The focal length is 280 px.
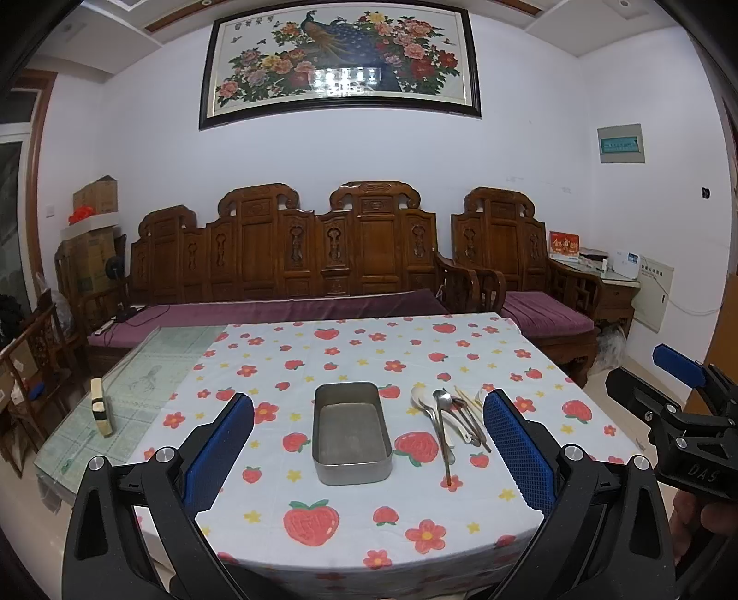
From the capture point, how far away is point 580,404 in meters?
0.502

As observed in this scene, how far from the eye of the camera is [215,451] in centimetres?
7.6

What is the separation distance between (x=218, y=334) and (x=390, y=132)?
1.425 meters

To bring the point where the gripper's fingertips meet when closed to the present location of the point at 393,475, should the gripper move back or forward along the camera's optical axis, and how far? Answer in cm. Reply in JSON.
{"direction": "forward", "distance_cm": 27.1}

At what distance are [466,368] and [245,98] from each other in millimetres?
1894

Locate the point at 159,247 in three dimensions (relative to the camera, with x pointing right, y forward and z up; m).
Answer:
(-1.410, 1.493, 0.450)

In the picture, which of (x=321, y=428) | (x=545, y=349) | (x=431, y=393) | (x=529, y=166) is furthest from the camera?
(x=529, y=166)

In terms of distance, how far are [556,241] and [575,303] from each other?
525 millimetres

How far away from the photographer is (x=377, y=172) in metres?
1.516

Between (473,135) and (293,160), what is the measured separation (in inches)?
44.19

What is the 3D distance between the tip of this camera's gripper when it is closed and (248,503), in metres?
0.376

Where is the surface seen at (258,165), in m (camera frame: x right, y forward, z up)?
(-0.666, 1.451, 0.891)

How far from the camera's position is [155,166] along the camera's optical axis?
53.33 inches

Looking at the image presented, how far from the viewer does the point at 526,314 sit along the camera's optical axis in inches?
47.42

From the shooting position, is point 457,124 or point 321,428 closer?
point 321,428

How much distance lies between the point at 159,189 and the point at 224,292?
92.5 centimetres

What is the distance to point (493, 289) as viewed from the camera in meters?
1.139

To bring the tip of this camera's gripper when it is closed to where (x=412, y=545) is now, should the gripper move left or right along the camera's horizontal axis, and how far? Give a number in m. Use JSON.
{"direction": "right", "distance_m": 0.058}

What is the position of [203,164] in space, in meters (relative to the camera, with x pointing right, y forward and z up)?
(-1.054, 1.404, 0.957)

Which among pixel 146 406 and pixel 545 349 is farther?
pixel 545 349

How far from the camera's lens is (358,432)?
49.5 cm

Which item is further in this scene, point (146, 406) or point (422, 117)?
point (422, 117)

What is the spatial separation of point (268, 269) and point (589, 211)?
233.9 cm

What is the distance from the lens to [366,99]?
4.397 feet

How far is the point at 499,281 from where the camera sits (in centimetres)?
107.9

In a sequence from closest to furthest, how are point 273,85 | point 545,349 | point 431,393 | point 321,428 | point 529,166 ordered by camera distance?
point 321,428, point 431,393, point 545,349, point 273,85, point 529,166

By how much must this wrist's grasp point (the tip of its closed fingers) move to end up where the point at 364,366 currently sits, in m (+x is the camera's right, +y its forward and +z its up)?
(-0.010, 0.585, -0.099)
